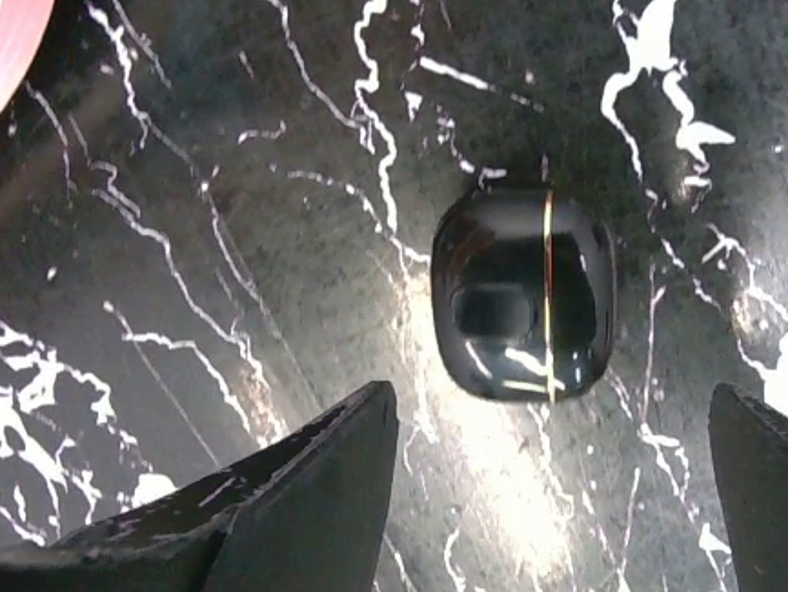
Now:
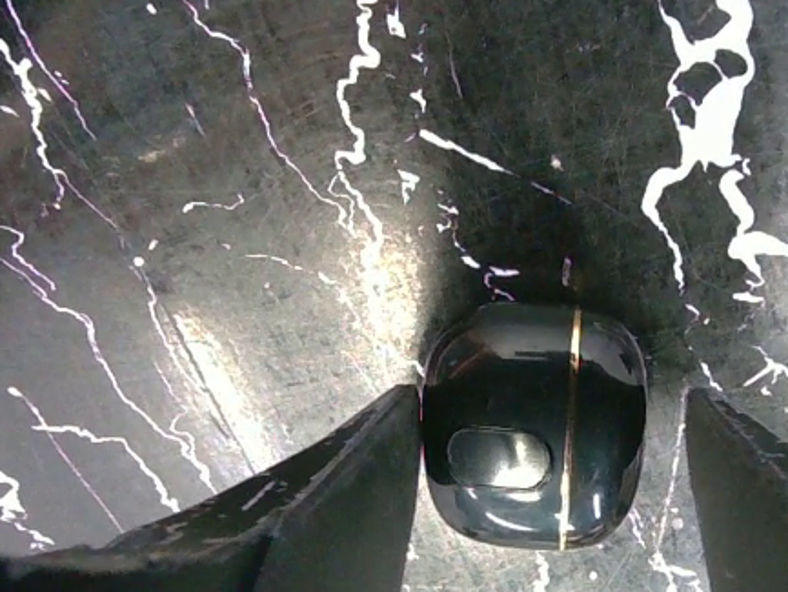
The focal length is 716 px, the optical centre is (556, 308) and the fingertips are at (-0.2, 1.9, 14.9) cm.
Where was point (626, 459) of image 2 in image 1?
[600, 318]
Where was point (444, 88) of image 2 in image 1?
[438, 23]
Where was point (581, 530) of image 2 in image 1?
[568, 387]
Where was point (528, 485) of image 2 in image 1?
[516, 341]
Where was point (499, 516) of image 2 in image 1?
[495, 371]
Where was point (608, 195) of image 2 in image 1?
[573, 101]
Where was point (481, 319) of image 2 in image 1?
[472, 204]
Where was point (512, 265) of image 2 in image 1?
[500, 165]
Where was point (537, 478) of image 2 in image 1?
[523, 333]
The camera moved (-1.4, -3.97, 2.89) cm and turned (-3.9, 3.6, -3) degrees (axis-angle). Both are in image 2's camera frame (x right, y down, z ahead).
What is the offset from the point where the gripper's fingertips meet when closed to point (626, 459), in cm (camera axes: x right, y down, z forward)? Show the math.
Match in image 1: (600, 318)
Lens distortion: small
With the camera's turn undone = (600, 318) rotated by (3.9, -3.6, 3) degrees = (556, 270)
Parallax in y = 270 - 459 = -189 px
Pixels from centre = 270 - 308 = -38 px
Depth = (focal length · move down - pixels from centre · move ahead) / parallax = (716 · (-3.97) - (-38) · 2.89) / (-189) = (-2842.52 - (-109.82)) / (-189) = -2732.7 / (-189) = 14.5 cm
Right of the camera = (x - centre x) · depth / focal length = (626 - 556) · 14.5 / 716 = 1.4 cm
Down from the camera = (y - centre y) · depth / focal length = (459 - 308) · 14.5 / 716 = 3.1 cm
From the fingertips = (right, down, depth) - fingertips = (1.4, 3.1, 14.5) - (-0.2, 1.9, 14.9) = (1.6, 1.2, -0.4) cm
Would the fingertips close on that exact spot? yes
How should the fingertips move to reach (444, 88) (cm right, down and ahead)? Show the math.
Match in image 1: (438, 23)
Lens distortion: small
With the camera's turn undone = (438, 23) rotated by (3.9, -3.6, 3) degrees = (404, -46)
Parallax in y = -46 - 88 = -134 px
Pixels from centre = -46 - 308 = -354 px
Depth = (focal length · move down - pixels from centre · move ahead) / parallax = (716 · (-3.97) - (-354) · 2.89) / (-134) = (-2842.52 - (-1023.06)) / (-134) = -1819.46 / (-134) = 13.6 cm
Right of the camera = (x - centre x) · depth / focal length = (444 - 556) · 13.6 / 716 = -2.1 cm
Down from the camera = (y - centre y) · depth / focal length = (88 - 308) · 13.6 / 716 = -4.2 cm
From the fingertips = (right, down, depth) - fingertips = (-2.1, -4.2, 13.6) - (-0.2, 1.9, 14.9) = (-1.9, -6.1, -1.3) cm
Would the fingertips close on that exact spot? no
